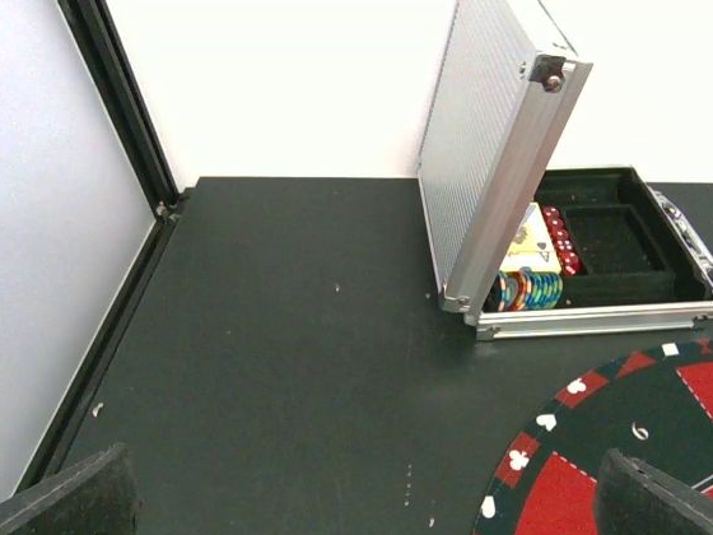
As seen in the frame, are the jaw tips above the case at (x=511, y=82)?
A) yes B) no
B
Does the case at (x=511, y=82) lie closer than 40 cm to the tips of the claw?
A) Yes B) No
A
